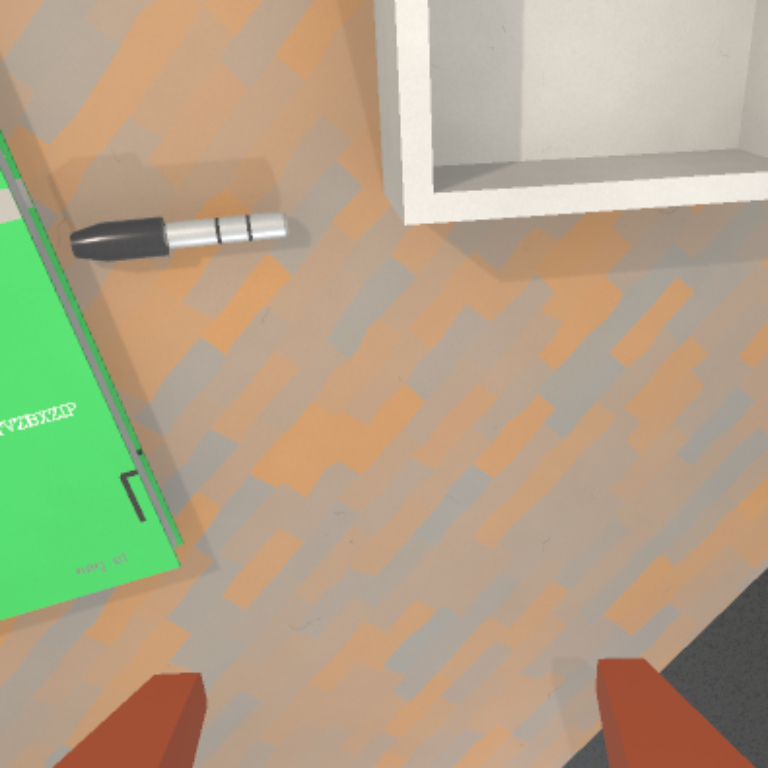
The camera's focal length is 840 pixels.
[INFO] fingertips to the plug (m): 0.12
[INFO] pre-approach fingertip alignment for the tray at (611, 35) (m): 0.05 right, then 0.09 up
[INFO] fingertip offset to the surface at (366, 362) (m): 0.01 left, then 0.00 up, then 0.12 forward
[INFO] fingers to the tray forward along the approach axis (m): 0.13
